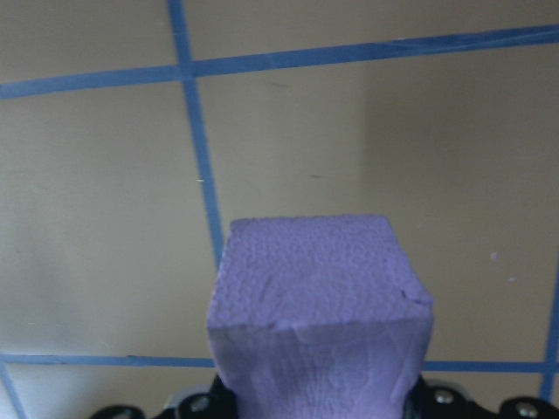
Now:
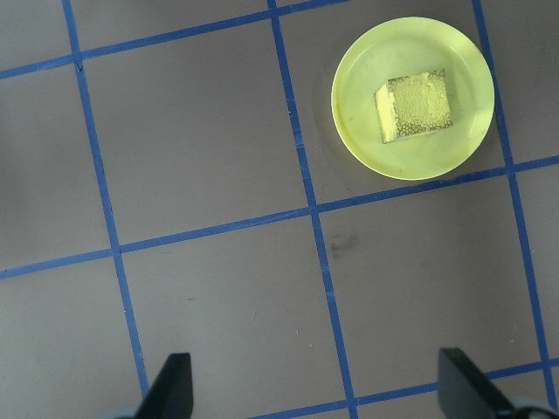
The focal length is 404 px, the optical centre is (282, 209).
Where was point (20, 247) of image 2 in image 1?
[20, 44]
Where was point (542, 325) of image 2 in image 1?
out of view
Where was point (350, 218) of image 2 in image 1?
out of view
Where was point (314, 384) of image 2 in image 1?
[495, 334]
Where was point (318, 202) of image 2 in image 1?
out of view
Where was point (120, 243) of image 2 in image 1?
[200, 56]
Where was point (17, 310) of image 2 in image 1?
[26, 155]
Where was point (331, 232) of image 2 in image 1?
out of view
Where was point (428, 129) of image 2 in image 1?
out of view
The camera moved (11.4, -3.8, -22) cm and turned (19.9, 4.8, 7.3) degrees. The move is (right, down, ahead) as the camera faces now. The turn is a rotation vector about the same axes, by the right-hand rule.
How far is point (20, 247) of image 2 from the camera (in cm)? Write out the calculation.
Same point in image 1: (20, 44)
Lens distortion: small
Without the rotation = (20, 44) rotated by (-19.9, -4.8, -7.3) degrees = (-22, 223)
Parallax in x = -22 - 20 = -42 px
Pixels from centre = -22 - 282 = -304 px
Depth = (focal length * move right - pixels from centre * move ahead) / parallax = (404 * 11.4 - (-304) * (-22)) / (-42) = (4605.6 - 6688) / (-42) = -2082.4 / (-42) = 49.6 cm
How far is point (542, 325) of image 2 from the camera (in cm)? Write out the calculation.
Same point in image 1: out of view, so can't triangulate
Estimated depth: about 48.2 cm
